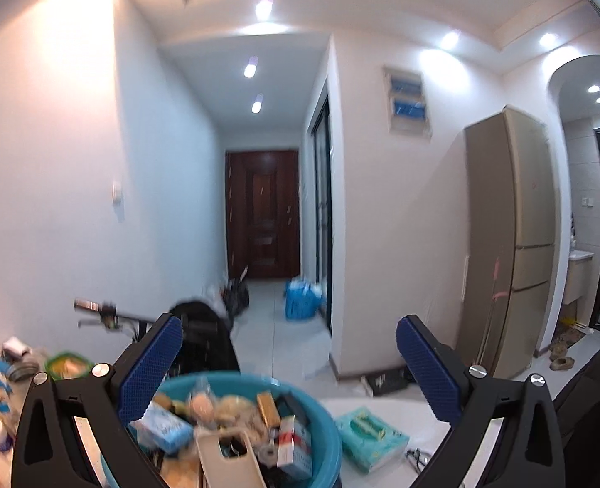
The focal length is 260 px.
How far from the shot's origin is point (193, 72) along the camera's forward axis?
1.77 metres

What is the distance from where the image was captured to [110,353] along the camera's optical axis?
928 mm

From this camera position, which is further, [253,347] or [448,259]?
[253,347]

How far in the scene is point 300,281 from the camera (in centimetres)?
288.0

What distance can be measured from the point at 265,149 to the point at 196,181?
5.687 ft

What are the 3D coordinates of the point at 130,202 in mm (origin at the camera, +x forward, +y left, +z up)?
(1231, 975, 238)

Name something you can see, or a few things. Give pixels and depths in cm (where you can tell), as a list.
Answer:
- fridge (509, 251)
- beige phone case (232, 469)
- teal basin (324, 434): 28.3 cm
- green tissue pack (372, 438): 30.7 cm
- red-and-white pack (295, 449): 25.1 cm

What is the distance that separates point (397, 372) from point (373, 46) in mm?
2230

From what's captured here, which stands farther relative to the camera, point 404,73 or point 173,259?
point 173,259

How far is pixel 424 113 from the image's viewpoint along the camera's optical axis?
138.1 cm

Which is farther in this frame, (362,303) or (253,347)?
(253,347)

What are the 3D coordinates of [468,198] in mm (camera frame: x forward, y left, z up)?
(1477, -1177, 309)

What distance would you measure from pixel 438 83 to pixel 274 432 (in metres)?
2.05

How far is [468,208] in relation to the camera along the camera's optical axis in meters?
1.49

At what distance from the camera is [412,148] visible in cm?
141.1

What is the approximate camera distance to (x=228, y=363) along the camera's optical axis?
108.8cm

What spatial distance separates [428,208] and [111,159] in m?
1.84

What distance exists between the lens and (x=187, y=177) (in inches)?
86.95
